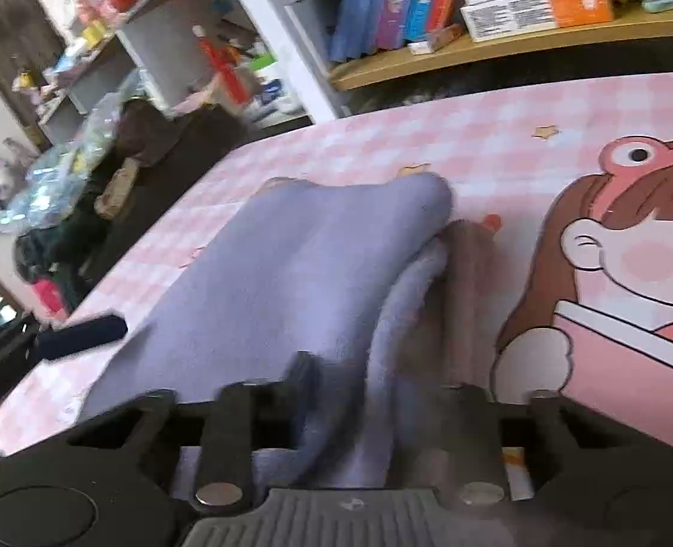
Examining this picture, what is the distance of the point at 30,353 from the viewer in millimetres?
201

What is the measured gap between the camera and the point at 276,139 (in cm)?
59.8

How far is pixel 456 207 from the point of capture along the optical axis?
28.3 cm

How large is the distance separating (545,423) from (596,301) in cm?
13.1

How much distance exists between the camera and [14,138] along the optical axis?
206.1cm

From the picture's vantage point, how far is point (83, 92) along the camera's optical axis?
1.001 m

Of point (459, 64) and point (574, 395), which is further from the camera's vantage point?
point (459, 64)

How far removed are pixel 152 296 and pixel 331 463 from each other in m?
0.348

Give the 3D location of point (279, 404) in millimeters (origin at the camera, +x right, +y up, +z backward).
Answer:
(-12, -29, -94)

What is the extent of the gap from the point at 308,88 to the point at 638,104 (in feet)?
1.260

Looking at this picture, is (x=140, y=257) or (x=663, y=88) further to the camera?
(x=140, y=257)

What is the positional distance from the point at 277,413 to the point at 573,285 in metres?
0.162

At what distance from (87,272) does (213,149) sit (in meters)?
0.273

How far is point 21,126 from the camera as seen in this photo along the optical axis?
2.072 metres

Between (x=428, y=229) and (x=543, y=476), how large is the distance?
0.378ft

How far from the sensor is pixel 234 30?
0.737 meters

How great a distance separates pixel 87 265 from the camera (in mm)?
588

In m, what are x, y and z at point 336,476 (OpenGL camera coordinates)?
(0.000, -0.055, -0.112)

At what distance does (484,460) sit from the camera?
0.065 metres

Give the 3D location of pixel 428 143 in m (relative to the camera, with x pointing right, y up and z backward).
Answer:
(0.079, 0.112, -0.369)

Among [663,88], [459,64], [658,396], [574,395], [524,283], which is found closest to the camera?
[658,396]

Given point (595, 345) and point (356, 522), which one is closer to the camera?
point (356, 522)

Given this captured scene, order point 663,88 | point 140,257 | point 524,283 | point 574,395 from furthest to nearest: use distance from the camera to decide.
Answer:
point 140,257
point 663,88
point 524,283
point 574,395
